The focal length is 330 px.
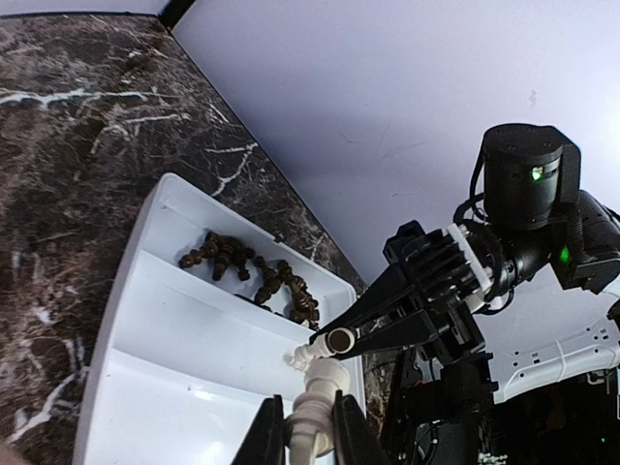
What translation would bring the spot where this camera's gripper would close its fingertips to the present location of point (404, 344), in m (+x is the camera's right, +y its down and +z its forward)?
(0.062, 0.015, 0.101)

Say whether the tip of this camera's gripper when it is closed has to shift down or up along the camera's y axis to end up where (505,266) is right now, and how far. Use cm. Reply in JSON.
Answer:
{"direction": "up", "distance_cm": 3.1}

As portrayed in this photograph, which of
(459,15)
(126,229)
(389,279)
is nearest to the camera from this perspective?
(389,279)

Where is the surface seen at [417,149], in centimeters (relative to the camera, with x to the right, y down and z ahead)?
(18.3, -13.3, 49.3)

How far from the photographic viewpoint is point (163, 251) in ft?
0.922

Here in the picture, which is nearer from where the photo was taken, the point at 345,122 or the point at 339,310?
the point at 339,310

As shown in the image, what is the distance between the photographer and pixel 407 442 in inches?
16.02

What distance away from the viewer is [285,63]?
0.498m

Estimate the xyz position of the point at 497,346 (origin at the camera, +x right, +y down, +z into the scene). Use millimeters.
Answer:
(421, 241, 601)

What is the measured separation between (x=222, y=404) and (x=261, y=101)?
1.541ft

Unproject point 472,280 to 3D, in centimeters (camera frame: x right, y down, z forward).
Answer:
(7.5, 2.0, 13.1)

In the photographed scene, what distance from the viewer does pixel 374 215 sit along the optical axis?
56.6cm

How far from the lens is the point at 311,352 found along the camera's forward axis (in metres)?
0.211

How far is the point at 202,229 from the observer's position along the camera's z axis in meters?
0.328

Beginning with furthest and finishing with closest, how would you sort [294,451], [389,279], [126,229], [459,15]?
[459,15]
[126,229]
[389,279]
[294,451]

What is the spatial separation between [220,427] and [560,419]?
3574 millimetres

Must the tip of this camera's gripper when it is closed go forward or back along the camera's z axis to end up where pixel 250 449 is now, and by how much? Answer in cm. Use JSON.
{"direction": "back", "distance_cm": 2.9}

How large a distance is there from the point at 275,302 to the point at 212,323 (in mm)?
87

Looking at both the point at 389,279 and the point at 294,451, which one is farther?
the point at 389,279

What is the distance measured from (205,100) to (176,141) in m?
0.120

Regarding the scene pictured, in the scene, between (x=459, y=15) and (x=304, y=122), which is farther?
(x=304, y=122)

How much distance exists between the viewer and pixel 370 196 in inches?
21.78

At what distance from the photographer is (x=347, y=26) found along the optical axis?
0.443 metres

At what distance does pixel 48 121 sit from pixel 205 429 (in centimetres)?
30.7

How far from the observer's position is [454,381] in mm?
385

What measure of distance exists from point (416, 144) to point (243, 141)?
0.872 ft

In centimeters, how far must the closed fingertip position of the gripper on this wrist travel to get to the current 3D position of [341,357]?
11.9
